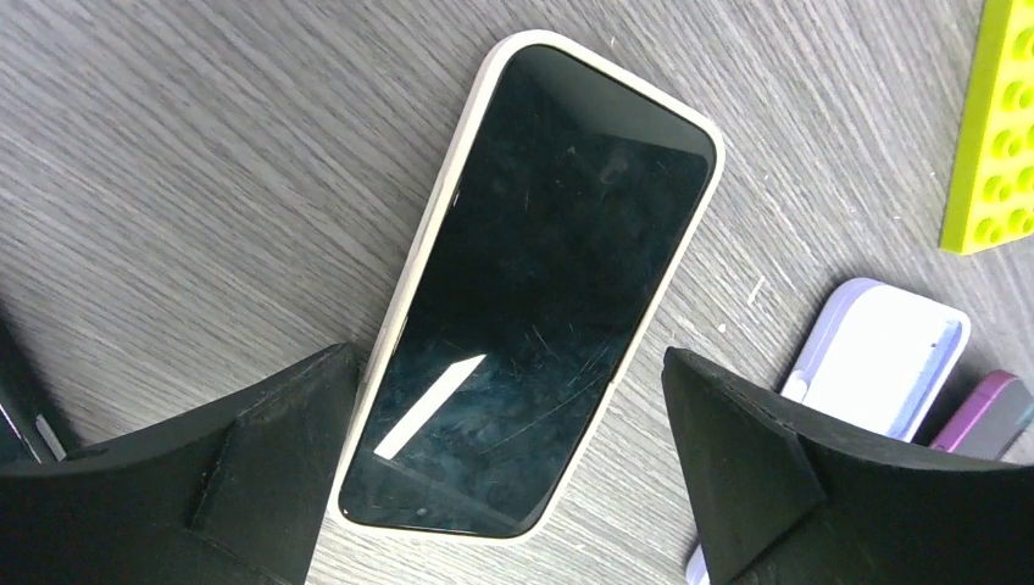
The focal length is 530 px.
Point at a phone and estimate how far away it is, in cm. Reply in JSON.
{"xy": [579, 176], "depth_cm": 14.3}
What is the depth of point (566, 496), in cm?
19.6
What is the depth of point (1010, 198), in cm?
19.2
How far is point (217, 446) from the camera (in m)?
0.081
